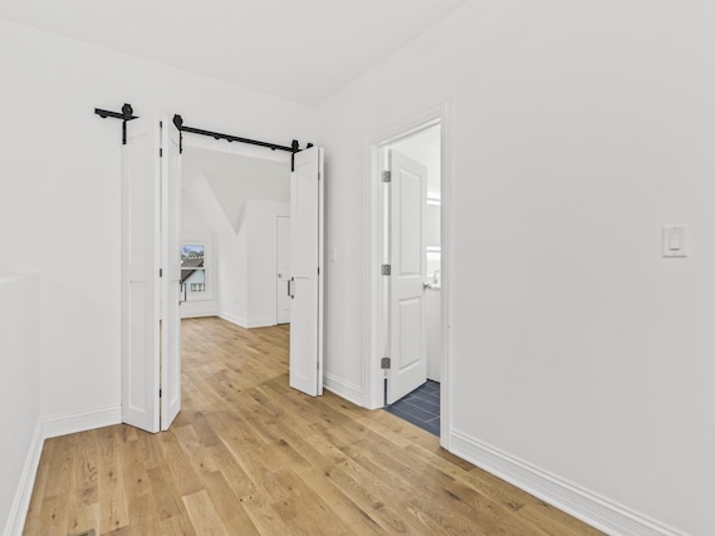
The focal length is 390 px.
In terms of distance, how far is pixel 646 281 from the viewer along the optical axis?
1.52 meters

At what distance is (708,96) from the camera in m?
1.36

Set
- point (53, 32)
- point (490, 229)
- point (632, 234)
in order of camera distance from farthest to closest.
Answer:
point (53, 32)
point (490, 229)
point (632, 234)

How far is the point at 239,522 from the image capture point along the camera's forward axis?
172cm

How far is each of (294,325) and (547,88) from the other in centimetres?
269

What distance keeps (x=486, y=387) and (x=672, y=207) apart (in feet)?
4.05

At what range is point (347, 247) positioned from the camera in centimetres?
332

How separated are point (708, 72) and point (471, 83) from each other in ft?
3.62

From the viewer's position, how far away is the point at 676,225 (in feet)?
4.71

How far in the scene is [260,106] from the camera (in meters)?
3.47

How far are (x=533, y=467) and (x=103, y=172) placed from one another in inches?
128

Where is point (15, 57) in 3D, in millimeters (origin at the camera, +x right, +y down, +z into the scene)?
(-2170, -1343, 2543)

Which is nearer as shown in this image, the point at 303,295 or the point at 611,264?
the point at 611,264

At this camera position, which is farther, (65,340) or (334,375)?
(334,375)

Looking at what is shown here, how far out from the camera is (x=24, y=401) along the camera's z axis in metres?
2.02

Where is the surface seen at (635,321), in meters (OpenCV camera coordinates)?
(1.14, 0.22, 1.55)

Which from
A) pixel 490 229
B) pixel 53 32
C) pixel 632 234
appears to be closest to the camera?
pixel 632 234

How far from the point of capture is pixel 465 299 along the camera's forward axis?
2.25 metres

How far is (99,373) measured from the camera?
9.13 feet

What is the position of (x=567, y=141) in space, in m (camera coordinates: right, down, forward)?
(0.98, -0.59, 1.78)

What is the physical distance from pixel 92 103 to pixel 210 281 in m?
5.52

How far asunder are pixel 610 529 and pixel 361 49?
3078 millimetres

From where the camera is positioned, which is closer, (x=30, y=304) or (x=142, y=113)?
(x=30, y=304)
